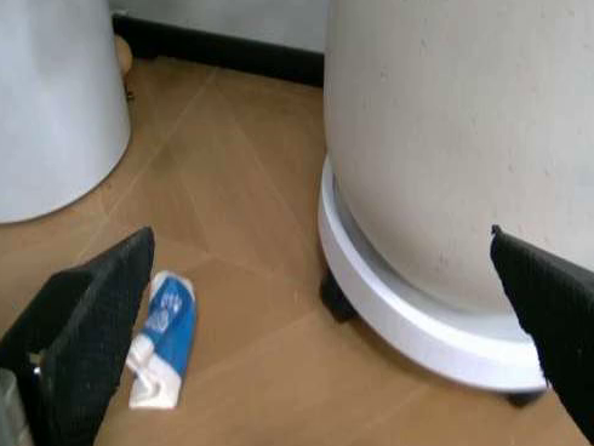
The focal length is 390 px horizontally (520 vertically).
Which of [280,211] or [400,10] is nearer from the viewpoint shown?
[400,10]

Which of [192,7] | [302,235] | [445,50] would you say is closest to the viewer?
[445,50]

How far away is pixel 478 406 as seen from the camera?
48.7 cm

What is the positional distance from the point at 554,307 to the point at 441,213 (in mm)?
263

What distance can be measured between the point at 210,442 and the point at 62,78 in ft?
1.52

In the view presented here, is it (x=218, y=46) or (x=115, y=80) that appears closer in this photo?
(x=115, y=80)

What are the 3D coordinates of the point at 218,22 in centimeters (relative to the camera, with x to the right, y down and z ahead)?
(-18.9, -36.1, 92.4)

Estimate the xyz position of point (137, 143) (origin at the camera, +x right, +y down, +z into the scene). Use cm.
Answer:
(-32.8, -12.2, 77.9)

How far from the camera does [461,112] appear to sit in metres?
0.30

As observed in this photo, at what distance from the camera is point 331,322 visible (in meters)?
0.55

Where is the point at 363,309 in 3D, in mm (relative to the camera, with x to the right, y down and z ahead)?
(79, 78, 470)

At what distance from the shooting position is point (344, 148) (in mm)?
430

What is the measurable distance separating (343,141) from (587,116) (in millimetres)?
218

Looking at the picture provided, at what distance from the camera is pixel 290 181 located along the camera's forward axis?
724mm

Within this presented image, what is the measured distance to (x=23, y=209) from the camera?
630 mm

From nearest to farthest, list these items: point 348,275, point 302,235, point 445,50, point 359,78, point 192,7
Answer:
1. point 445,50
2. point 359,78
3. point 348,275
4. point 302,235
5. point 192,7

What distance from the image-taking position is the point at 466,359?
42.1cm

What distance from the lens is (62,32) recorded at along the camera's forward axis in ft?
1.82

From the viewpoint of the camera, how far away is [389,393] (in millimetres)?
493

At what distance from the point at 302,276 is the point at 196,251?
0.568 feet

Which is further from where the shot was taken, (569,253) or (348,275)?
(348,275)

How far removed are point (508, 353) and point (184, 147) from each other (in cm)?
61.9

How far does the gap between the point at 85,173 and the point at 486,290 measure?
0.64 meters
